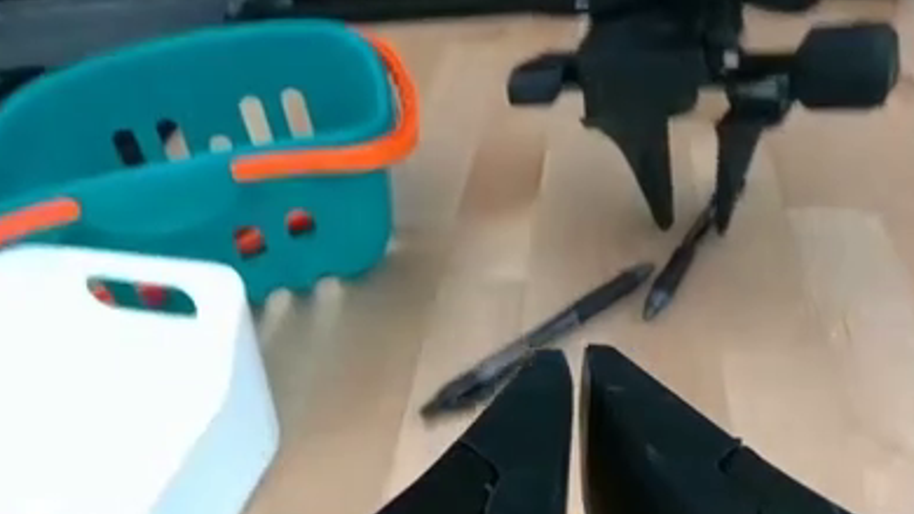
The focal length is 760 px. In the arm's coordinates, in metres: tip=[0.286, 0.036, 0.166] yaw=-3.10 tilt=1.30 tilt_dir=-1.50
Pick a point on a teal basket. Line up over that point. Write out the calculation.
Teal basket: at (256, 158)
Where the gripper would land: below the picture
Error right in the picture: about -0.125 m
Error up in the picture: about 0.216 m
Picture right, in the arm's axes = (cos(yaw), sin(yaw)) = (cos(-3.10), sin(-3.10)) = (-0.999, -0.042)
Picture up, in the arm's axes = (-sin(yaw), cos(yaw)) = (0.042, -0.999)
Move = error right * picture right + error up * picture up = -0.125 * (-0.999, -0.042) + 0.216 * (0.042, -0.999) = (0.134, -0.211) m
New position = tip + move = (0.286, 0.036) + (0.134, -0.211) = (0.420, -0.175) m
Distance to move = sqrt(0.134^2 + (-0.211)^2) = 0.250 m
Lined up to begin with (within 0.02 m)? 0.250 >= 0.02, so no
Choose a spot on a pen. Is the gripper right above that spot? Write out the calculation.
Pen: at (460, 395)
Where the gripper would land: below the picture
Error right in the picture: about -0.046 m
Error up in the picture: about 0.163 m
Picture right, in the arm's axes = (cos(yaw), sin(yaw)) = (cos(-3.10), sin(-3.10)) = (-0.999, -0.042)
Picture up, in the arm's axes = (-sin(yaw), cos(yaw)) = (0.042, -0.999)
Move = error right * picture right + error up * picture up = -0.046 * (-0.999, -0.042) + 0.163 * (0.042, -0.999) = (0.053, -0.161) m
New position = tip + move = (0.286, 0.036) + (0.053, -0.161) = (0.339, -0.125) m
Distance to move = sqrt(0.053^2 + (-0.161)^2) = 0.169 m
Lined up (within 0.02 m)? 0.169 >= 0.02, so no
